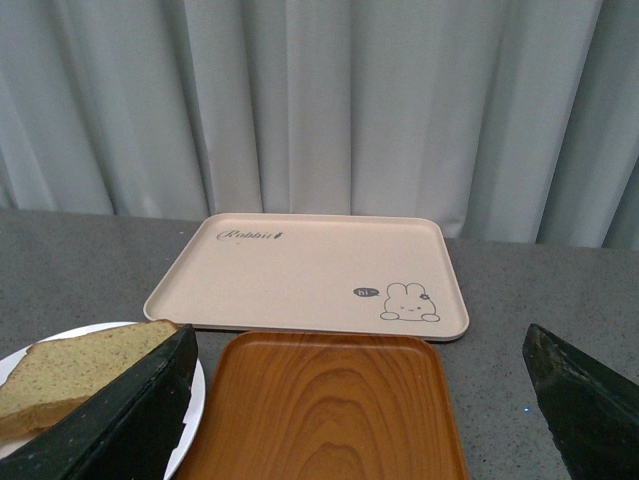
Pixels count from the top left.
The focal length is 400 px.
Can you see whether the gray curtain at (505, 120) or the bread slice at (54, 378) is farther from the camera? The gray curtain is the farther one.
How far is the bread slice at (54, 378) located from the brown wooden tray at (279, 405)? 18.8cm
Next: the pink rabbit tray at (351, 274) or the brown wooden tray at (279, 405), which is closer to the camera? The brown wooden tray is the nearer one.
